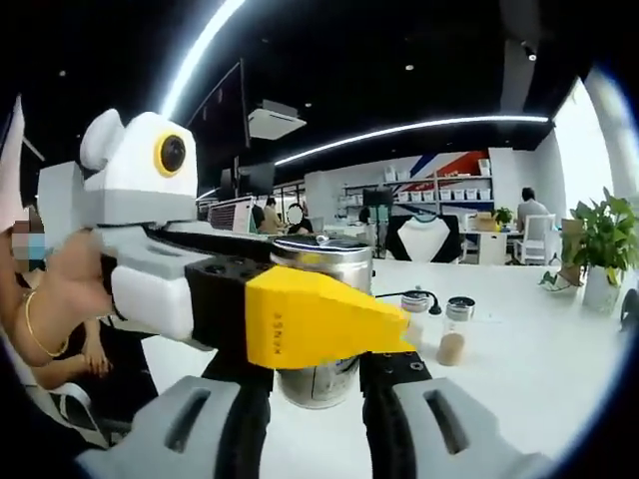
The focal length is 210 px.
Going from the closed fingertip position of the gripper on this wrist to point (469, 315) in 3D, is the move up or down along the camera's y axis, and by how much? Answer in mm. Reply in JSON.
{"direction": "down", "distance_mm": 72}

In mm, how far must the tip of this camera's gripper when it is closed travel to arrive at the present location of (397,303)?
523

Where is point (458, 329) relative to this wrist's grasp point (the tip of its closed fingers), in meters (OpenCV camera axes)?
(0.225, 0.097, 0.139)

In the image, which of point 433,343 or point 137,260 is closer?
point 137,260

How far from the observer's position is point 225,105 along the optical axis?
1.874 feet

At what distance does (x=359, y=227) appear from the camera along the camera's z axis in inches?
156.20

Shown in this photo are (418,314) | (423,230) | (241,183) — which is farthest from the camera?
(241,183)

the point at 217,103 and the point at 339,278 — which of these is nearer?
the point at 339,278

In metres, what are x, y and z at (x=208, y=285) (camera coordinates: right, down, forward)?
(-0.028, 0.012, 0.048)

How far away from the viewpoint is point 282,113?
8.650 ft

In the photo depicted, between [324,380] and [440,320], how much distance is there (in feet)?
1.63

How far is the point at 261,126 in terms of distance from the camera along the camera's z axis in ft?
9.51

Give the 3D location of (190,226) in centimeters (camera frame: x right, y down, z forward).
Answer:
(-7.8, -0.8, 11.4)

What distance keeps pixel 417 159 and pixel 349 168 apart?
191.5 centimetres

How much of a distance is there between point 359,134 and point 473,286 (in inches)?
155.90

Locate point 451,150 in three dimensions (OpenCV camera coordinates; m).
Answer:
(3.193, -2.085, 3.902)

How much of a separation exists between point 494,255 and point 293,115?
3.42 metres

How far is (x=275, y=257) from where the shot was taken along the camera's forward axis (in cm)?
7.6

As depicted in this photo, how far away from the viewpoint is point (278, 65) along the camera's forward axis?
1838mm

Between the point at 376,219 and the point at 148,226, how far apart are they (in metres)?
3.97

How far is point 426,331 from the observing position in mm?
406

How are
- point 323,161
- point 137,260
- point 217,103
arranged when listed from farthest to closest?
point 323,161 > point 217,103 > point 137,260

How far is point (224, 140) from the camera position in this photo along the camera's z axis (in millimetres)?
608

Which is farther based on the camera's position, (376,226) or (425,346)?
(376,226)

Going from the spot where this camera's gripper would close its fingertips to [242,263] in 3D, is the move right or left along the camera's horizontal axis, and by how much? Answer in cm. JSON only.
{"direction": "left", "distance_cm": 3.5}

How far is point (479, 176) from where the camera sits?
11.251 ft

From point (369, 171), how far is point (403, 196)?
1.15m
